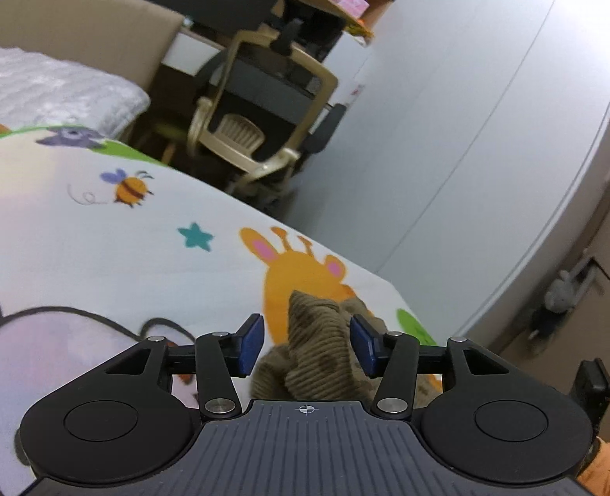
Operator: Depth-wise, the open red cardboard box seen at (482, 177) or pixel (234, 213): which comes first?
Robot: I don't see an open red cardboard box.
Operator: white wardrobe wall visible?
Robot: yes
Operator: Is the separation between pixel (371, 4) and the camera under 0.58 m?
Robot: no
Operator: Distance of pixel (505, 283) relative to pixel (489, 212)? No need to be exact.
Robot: 0.21 m
